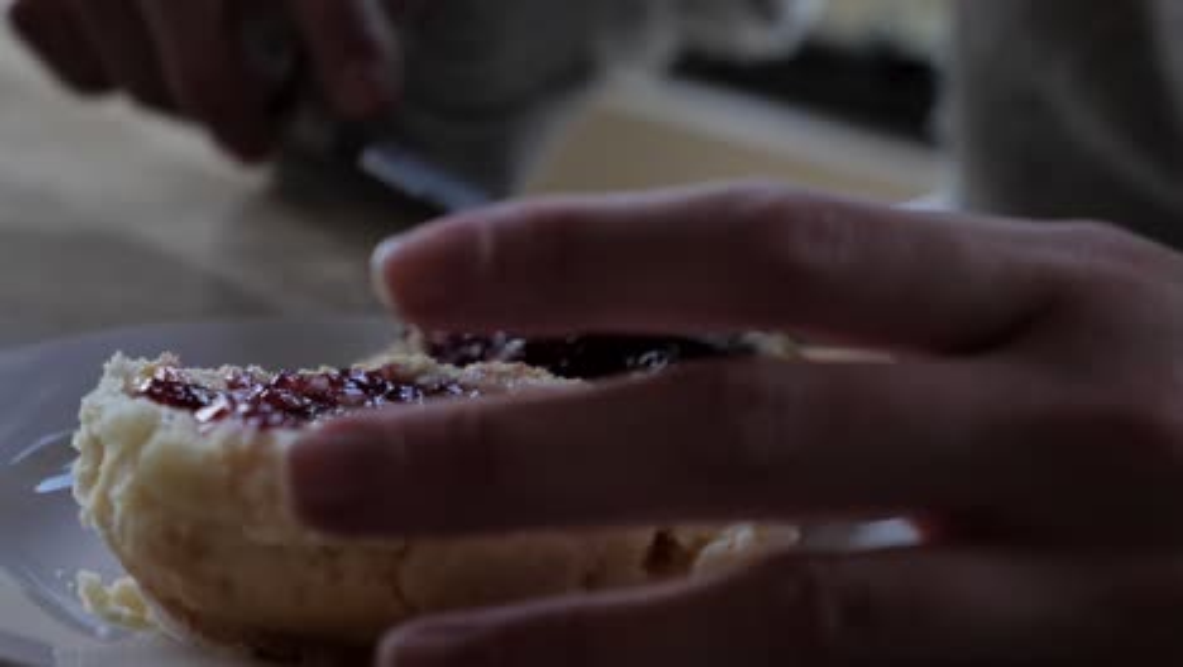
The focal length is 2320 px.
Need the golden scone crust at pixel (297, 572)'s length. Report lengths in cm. Roughly is fine. Return JSON. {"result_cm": 7}
the depth at the scone crumb at pixel (115, 602), in cm? Roughly is fine. Return JSON. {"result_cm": 24}
